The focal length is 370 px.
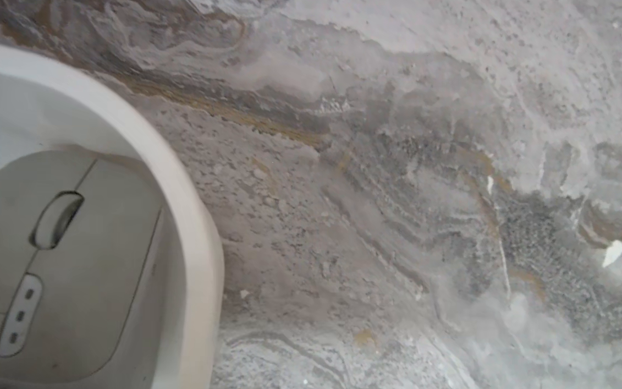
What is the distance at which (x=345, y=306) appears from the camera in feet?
0.479

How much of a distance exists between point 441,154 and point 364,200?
37 mm

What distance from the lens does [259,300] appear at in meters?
0.147

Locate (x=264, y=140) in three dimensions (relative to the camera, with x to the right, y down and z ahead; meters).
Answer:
(-0.018, -0.019, 0.154)

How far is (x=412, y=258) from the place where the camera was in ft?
0.485

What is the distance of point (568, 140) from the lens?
152 mm

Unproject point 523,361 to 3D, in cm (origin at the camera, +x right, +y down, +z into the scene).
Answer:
(9.0, 6.6, 14.3)

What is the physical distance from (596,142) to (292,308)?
14.6cm

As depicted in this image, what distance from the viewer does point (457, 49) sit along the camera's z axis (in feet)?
0.514

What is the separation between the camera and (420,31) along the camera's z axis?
0.158 meters

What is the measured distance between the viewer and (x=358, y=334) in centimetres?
14.5

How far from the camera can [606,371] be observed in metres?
0.141

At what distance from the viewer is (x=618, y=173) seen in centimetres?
15.1

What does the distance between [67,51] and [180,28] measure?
43mm

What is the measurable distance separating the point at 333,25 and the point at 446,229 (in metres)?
0.091

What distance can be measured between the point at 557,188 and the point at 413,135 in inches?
2.60

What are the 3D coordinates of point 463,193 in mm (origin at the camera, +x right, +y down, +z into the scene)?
(64, 0, 151)

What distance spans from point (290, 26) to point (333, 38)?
18 millimetres
